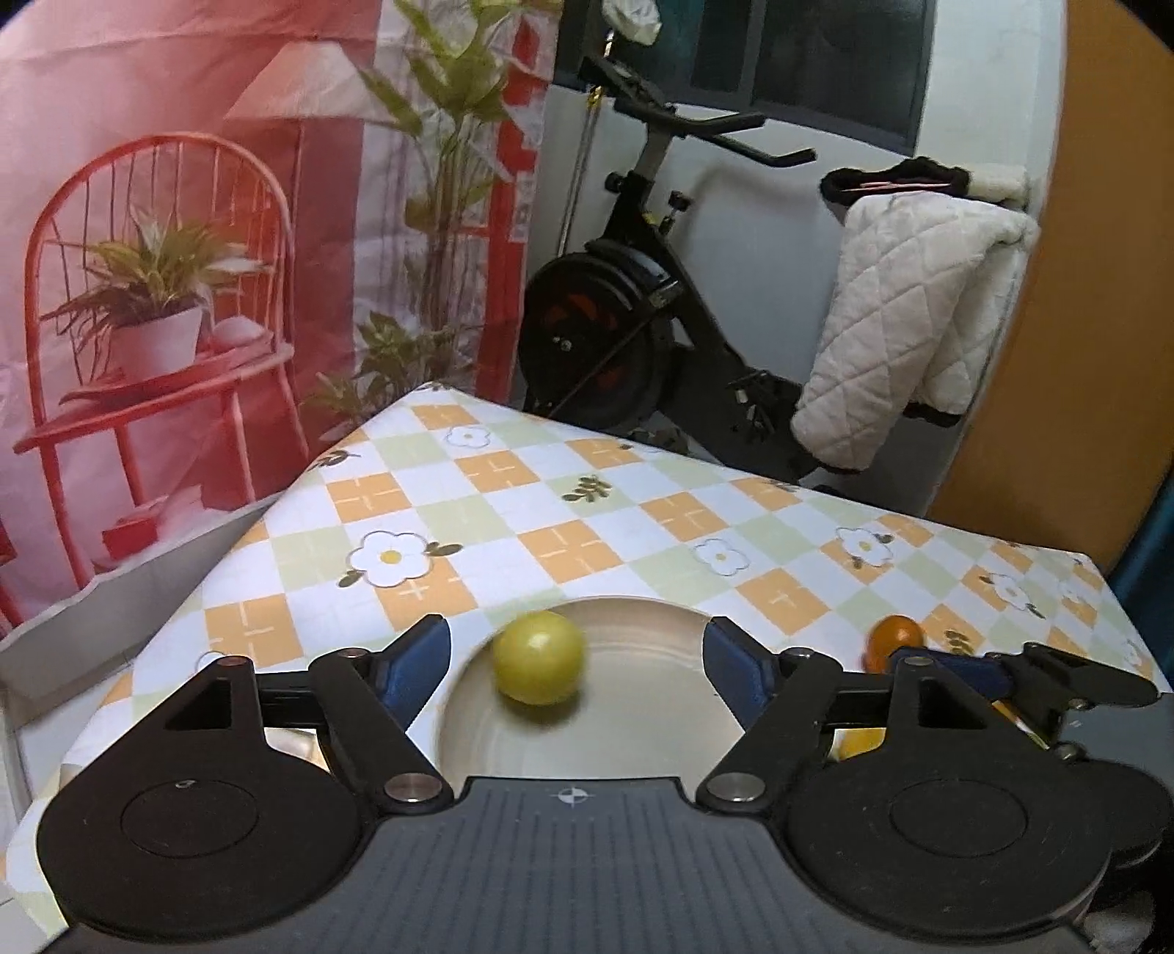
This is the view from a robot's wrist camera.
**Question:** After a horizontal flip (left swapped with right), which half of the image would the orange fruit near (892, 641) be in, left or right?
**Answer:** left

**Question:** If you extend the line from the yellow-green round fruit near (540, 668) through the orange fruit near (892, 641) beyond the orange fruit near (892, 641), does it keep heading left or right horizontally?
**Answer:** right

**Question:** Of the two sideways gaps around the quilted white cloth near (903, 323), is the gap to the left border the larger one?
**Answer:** yes

